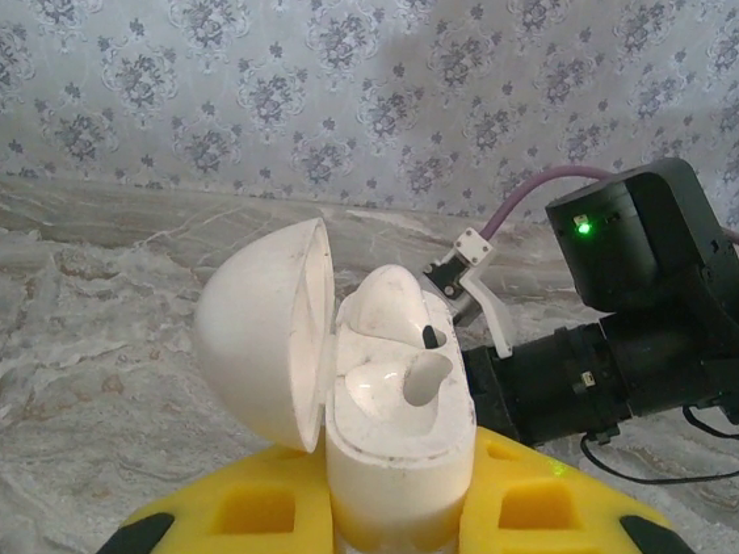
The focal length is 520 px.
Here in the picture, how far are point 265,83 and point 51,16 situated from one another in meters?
0.178

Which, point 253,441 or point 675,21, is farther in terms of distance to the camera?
point 675,21

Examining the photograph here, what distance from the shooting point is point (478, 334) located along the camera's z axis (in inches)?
17.96

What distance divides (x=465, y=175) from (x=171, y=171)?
31.7 centimetres

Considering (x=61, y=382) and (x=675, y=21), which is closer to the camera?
(x=61, y=382)

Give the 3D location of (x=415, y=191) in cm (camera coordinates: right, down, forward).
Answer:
(5.3, -9.9, 59.0)

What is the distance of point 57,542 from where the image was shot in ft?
0.914

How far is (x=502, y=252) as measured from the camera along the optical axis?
55.7 cm

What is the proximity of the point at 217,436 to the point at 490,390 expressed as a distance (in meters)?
0.184

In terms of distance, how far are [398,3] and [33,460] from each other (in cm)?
44.0

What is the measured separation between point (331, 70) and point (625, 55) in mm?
301

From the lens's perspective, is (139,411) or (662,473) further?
(662,473)

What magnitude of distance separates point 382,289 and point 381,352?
0.011 m

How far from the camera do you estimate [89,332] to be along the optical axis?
37.9 centimetres

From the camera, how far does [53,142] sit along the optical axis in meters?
0.497

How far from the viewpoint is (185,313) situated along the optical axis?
1.344ft

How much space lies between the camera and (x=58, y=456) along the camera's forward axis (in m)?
0.311

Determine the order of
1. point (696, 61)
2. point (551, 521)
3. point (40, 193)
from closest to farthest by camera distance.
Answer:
1. point (551, 521)
2. point (40, 193)
3. point (696, 61)

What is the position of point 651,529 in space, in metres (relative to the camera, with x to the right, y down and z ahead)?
(0.032, 0.029, 0.058)

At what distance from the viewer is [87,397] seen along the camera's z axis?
34.2 centimetres

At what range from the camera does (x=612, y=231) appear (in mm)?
245

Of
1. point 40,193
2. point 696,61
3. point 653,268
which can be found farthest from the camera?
point 696,61

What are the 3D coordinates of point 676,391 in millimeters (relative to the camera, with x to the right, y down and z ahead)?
(153, 57, 250)
